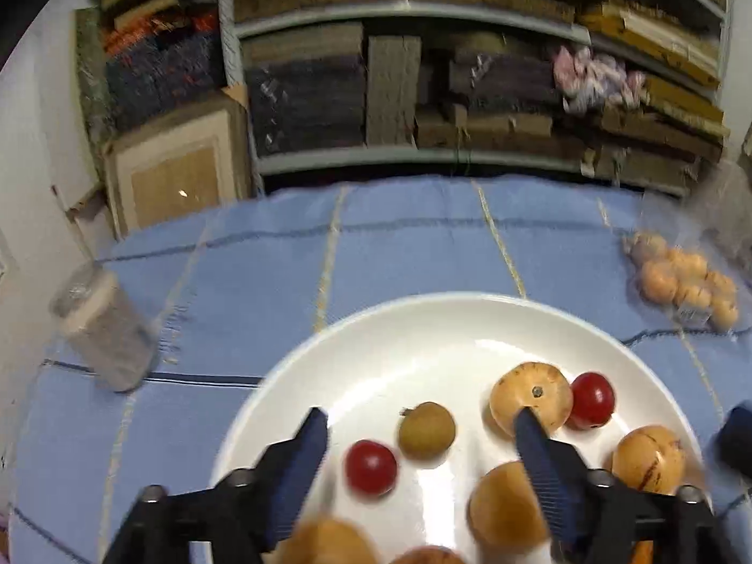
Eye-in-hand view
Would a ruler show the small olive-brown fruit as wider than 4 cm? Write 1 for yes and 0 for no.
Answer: 0
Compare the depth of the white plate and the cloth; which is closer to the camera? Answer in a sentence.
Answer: That would be the white plate.
